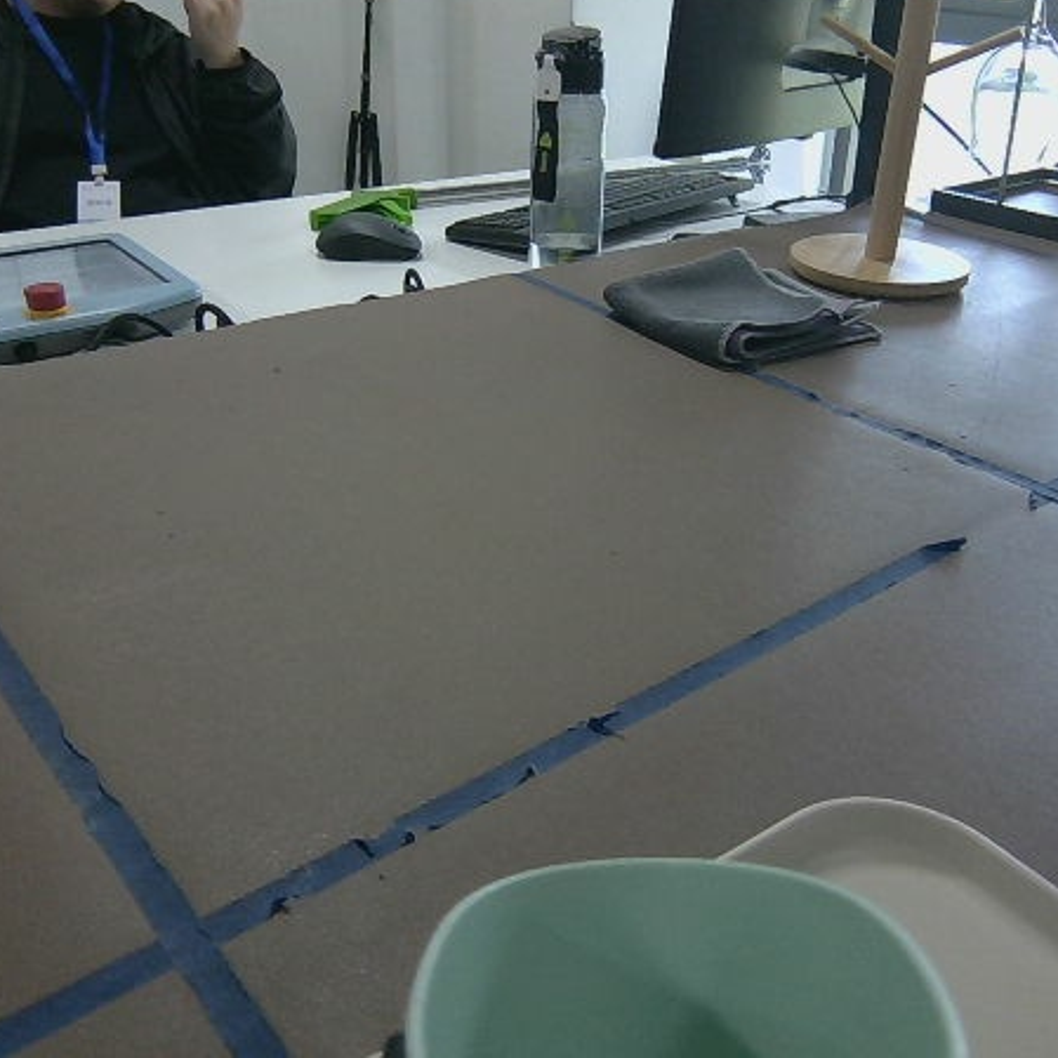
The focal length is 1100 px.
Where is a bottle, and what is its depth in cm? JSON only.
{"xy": [566, 140], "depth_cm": 98.2}
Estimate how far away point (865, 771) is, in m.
0.321
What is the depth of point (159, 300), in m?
0.889
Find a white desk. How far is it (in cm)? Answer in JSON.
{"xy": [307, 269], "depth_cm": 109.4}
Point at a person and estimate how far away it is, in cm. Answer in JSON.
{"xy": [55, 90], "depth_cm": 146.3}
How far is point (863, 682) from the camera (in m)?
0.360
